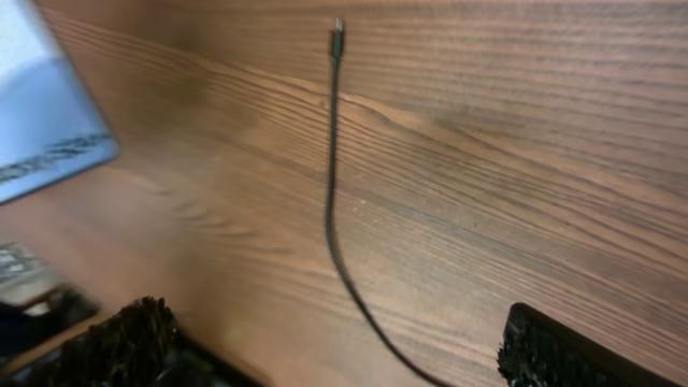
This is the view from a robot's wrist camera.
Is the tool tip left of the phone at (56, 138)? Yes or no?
No
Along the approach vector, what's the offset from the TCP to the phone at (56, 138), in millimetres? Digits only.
95
